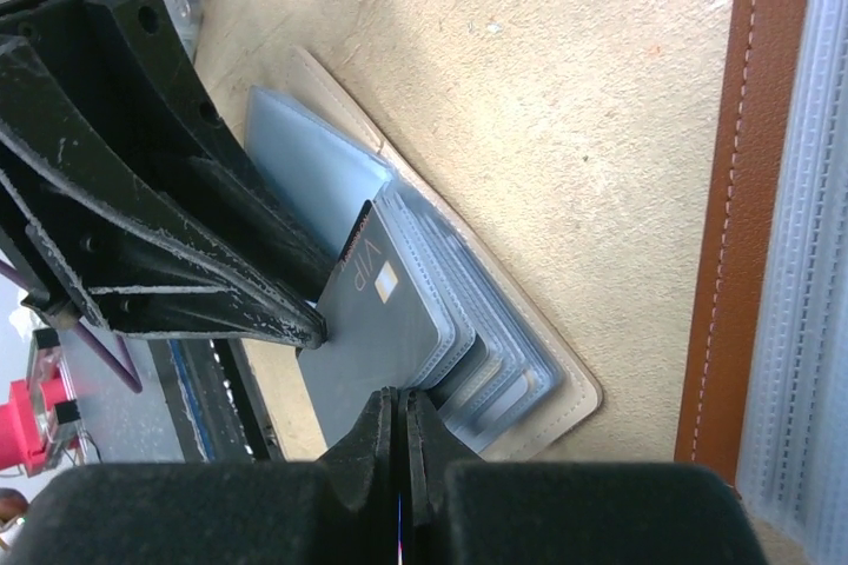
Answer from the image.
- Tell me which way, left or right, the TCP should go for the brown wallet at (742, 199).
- Right.
